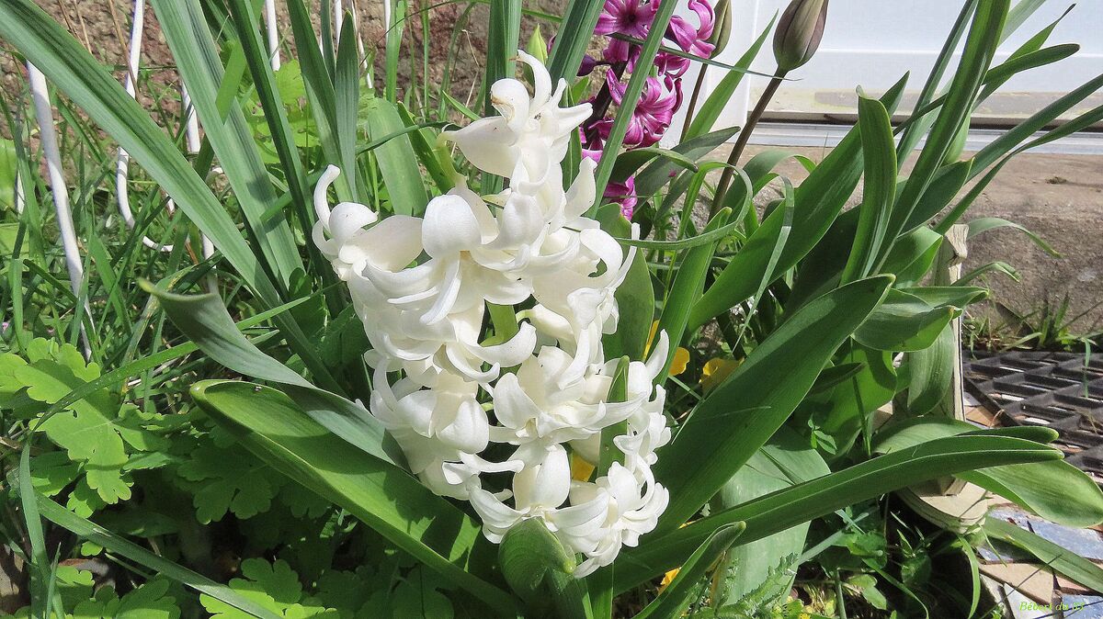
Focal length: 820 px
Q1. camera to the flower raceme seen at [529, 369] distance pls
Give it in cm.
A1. 25.1 cm

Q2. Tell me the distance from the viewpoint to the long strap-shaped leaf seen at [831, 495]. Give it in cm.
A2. 26.6 cm

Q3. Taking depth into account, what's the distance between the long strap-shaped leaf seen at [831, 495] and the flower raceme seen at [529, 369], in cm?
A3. 10.7 cm

